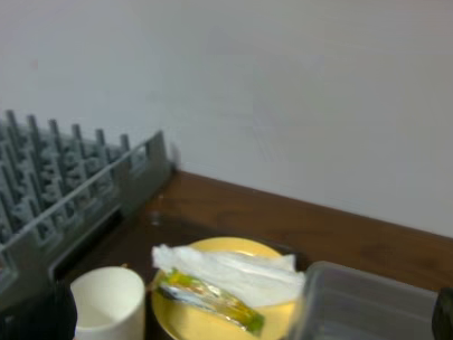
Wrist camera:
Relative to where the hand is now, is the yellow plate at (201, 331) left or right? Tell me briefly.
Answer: Left!
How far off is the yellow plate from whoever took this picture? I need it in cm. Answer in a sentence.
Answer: Its depth is about 41.7cm.
